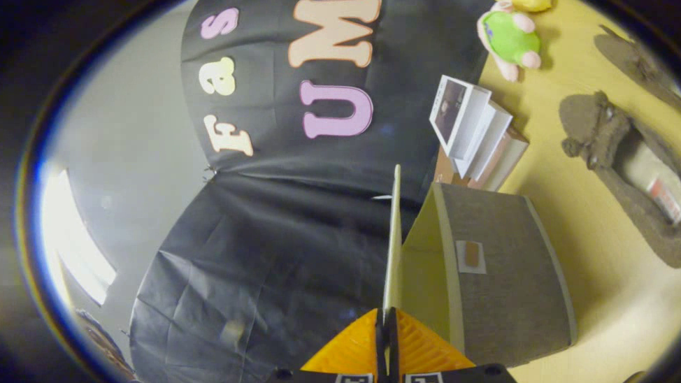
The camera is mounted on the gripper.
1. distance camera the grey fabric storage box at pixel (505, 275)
165 mm
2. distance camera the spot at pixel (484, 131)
329 mm
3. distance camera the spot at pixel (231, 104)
993 mm
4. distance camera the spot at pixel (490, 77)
443 mm
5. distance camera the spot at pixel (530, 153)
280 mm
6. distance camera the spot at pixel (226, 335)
600 mm
